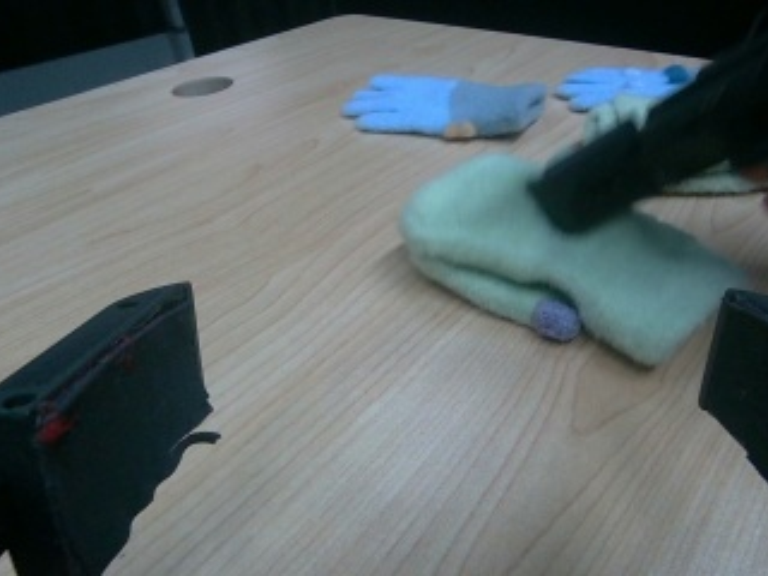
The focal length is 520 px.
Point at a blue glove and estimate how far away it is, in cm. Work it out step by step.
Pixel: (450, 109)
Edges: (350, 100), (539, 115)
Size in pixels = sqrt((539 - 350)^2 + (115 - 100)^2) = 190 px
Physical size ≈ 12.6 cm
Depth = focal length * physical size / size in pixels = 520 * 12.6 / 190 = 34.5 cm
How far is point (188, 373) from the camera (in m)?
0.085
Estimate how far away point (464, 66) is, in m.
0.423
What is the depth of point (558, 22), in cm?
51.8
